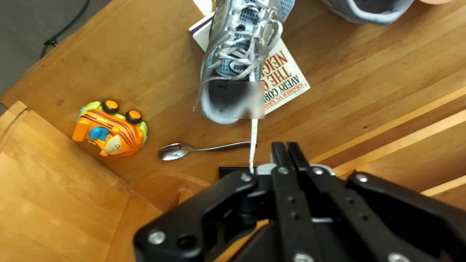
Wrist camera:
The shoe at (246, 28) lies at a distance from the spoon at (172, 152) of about thirteen inches.
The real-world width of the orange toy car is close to three inches.
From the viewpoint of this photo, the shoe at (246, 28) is twelve inches away.
